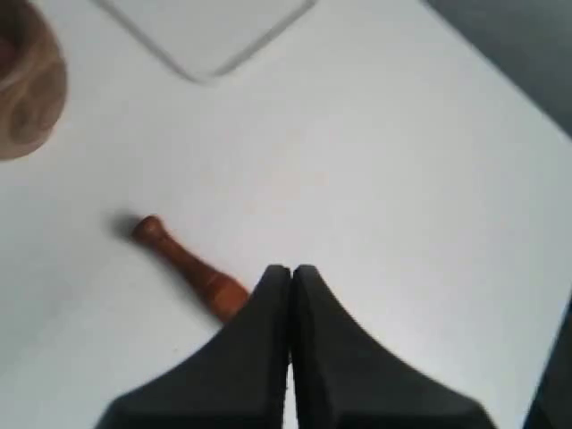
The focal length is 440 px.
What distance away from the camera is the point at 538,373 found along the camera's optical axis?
1.404ft

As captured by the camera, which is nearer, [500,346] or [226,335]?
[226,335]

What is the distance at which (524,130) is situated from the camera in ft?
1.798

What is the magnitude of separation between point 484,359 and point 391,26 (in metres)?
0.374

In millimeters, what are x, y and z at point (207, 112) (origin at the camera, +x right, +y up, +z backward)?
(-69, 75, -391)

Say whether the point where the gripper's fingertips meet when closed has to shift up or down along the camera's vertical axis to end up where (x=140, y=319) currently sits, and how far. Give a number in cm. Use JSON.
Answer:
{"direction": "down", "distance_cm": 5.3}

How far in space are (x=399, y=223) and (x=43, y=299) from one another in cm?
30.4

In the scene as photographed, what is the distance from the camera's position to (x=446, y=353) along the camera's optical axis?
1.306 ft

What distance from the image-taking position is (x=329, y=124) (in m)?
0.437

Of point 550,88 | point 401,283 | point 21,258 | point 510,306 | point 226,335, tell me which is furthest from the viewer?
point 550,88

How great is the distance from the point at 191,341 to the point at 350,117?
0.264 meters

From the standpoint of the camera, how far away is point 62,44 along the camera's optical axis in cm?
36.0

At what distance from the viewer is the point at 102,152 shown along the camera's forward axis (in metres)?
0.344

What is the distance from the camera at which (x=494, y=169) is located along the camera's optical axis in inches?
19.80

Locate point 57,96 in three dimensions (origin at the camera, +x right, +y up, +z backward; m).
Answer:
(-0.143, 0.063, -0.278)

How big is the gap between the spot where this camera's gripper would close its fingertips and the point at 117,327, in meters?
0.228

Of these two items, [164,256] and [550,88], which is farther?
[550,88]

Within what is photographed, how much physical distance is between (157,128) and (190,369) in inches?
12.82

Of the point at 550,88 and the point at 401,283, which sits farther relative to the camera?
the point at 550,88

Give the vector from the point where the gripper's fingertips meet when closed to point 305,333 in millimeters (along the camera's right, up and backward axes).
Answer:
(2, 8, 37)

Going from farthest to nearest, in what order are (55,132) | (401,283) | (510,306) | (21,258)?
(510,306) → (401,283) → (55,132) → (21,258)

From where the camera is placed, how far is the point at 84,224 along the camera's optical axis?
32.0 cm

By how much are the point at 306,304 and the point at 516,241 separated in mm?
455

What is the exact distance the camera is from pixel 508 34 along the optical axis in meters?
0.596

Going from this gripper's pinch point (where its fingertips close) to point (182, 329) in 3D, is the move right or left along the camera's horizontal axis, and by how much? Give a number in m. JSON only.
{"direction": "left", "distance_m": 0.076}

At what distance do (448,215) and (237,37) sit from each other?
27.7 centimetres

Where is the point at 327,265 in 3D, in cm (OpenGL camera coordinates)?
(3.6, -6.0, -38.3)
